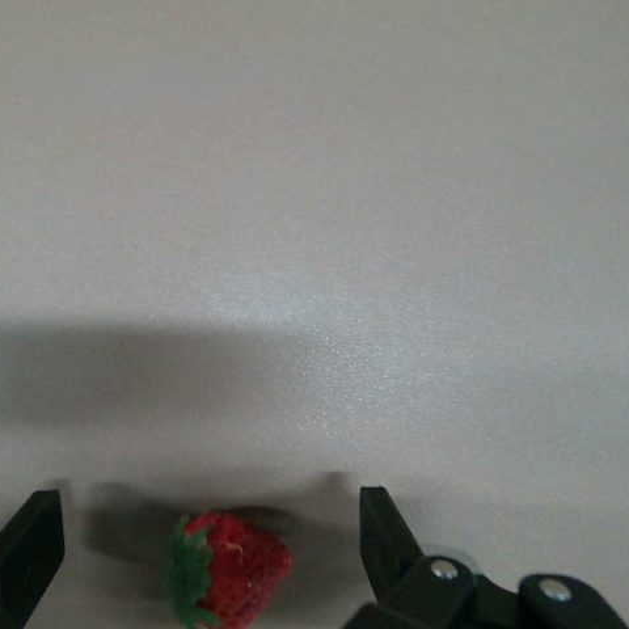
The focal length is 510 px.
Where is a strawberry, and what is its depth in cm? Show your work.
Location: (226, 564)
Edges: (169, 547), (266, 603)
Size in the image = sqrt((266 - 169)^2 + (603 - 547)^2) = 112 px
Actual size ≈ 3.0 cm
Depth = focal length * actual size / size in the image = 510 * 3.0 / 112 = 13.7 cm
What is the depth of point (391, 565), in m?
0.117
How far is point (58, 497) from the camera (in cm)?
14.7
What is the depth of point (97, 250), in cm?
16.4
